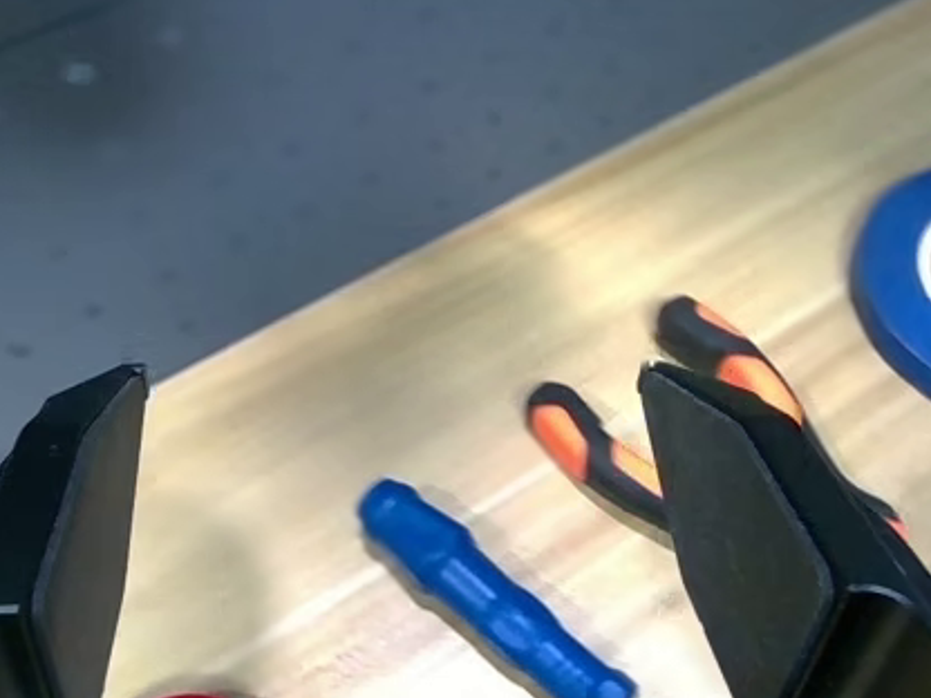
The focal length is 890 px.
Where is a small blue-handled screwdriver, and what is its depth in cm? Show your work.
Location: (424, 538)
Opposite edges: (474, 627), (514, 583)
Apparent size = √((514 - 474)² + (627 - 583)²) = 59 px
Physical size ≈ 1.5 cm
Distance = focal length × physical size / apparent size = 890 × 1.5 / 59 = 22.6 cm
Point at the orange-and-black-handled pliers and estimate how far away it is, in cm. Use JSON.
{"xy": [697, 336], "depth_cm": 27.5}
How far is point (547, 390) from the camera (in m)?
0.27
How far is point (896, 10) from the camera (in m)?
0.39
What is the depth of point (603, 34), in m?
0.30
